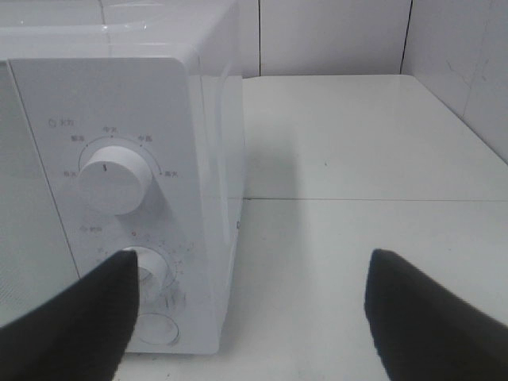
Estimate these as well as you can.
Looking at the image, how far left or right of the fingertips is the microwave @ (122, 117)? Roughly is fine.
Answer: Should be 7 cm to the left.
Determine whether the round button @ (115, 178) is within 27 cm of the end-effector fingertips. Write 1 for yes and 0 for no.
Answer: 1
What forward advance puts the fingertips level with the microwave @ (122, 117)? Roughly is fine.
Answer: 11 cm ahead.
